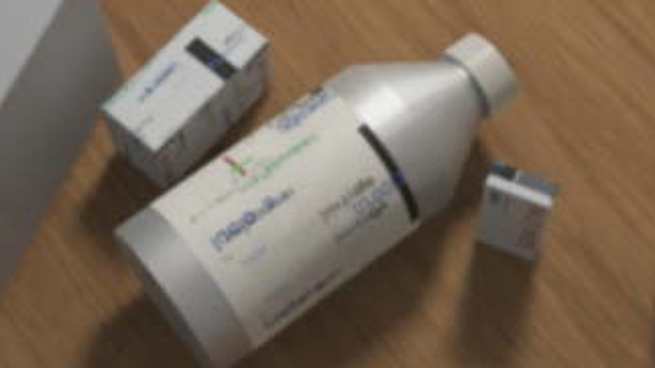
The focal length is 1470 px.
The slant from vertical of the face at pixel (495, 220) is 0°.
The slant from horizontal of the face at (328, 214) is 34°.
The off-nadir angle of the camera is 23°.
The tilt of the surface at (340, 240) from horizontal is 55°.
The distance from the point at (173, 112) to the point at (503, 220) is 4.9 in.
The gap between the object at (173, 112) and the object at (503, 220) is 3.9 in.
